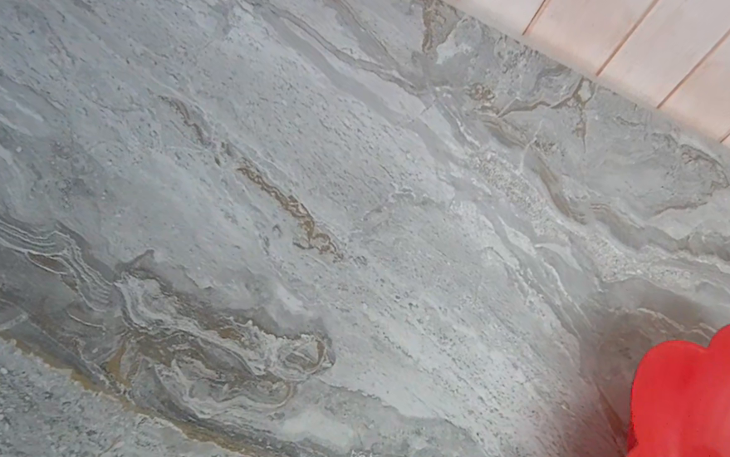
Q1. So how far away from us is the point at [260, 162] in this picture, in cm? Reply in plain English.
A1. Roughly 32.7 centimeters.

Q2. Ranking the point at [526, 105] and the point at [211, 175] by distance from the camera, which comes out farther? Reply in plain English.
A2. The point at [526, 105] is farther.

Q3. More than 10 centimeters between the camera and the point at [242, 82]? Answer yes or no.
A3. yes

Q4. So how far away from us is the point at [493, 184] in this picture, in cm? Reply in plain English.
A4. The camera is 38.0 centimeters from the point at [493, 184].

